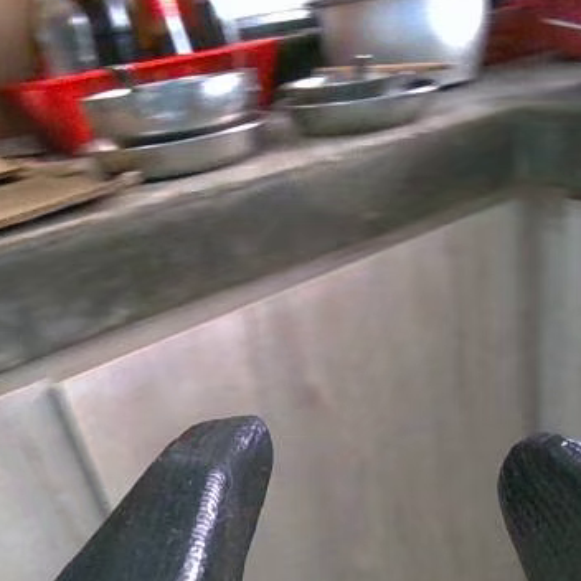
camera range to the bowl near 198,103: 52.1 centimetres
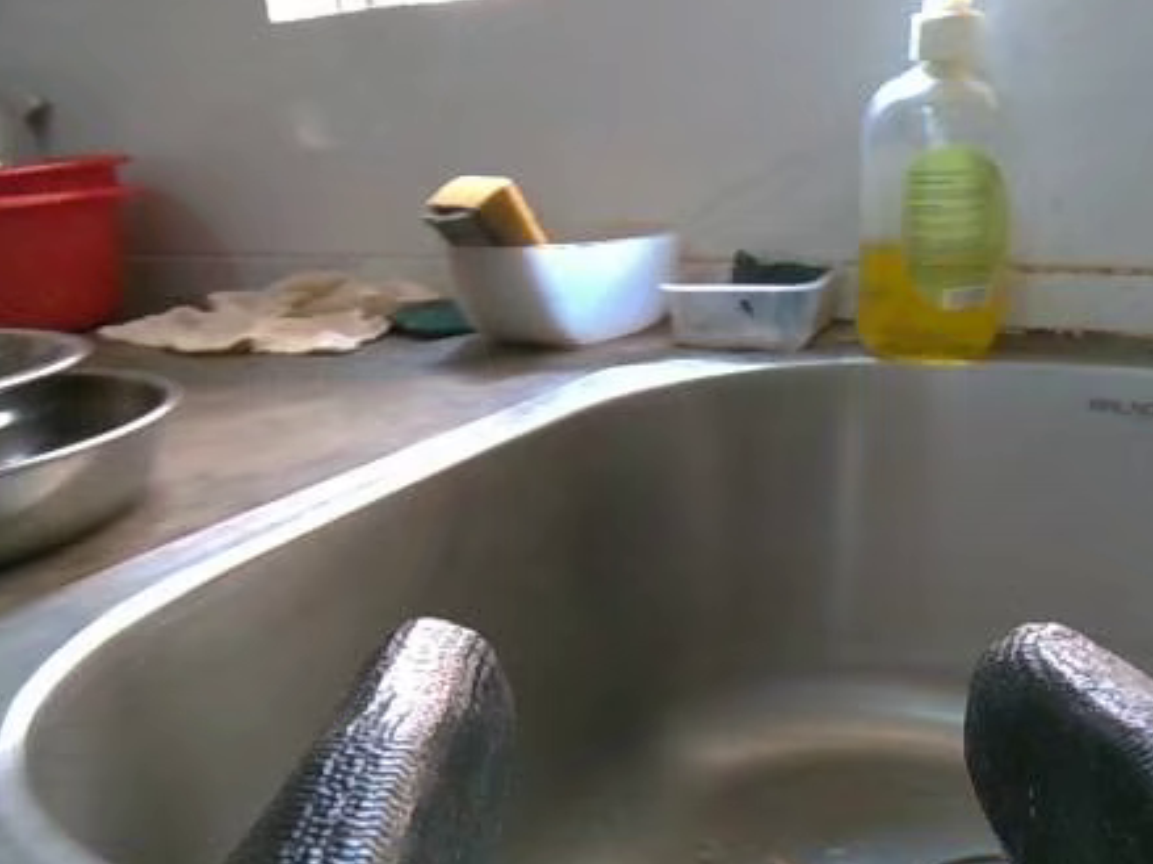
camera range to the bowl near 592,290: 53.5 centimetres
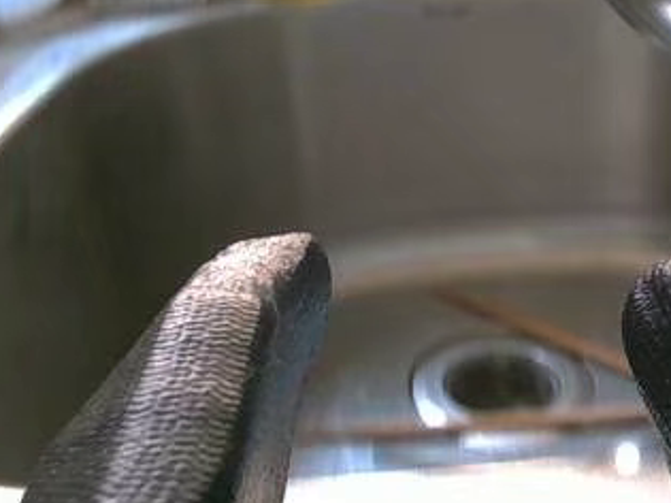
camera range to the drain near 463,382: 50.7 centimetres
